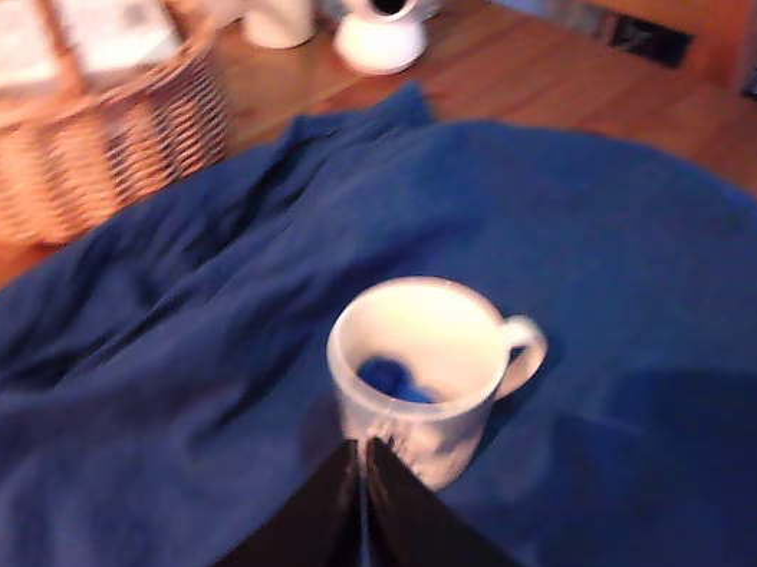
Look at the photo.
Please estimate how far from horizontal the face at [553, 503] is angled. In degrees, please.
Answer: ~6°
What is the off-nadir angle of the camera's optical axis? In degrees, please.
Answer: ~44°
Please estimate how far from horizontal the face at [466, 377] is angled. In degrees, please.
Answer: ~73°
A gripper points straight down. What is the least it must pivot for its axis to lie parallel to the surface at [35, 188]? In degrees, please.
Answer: ~2°
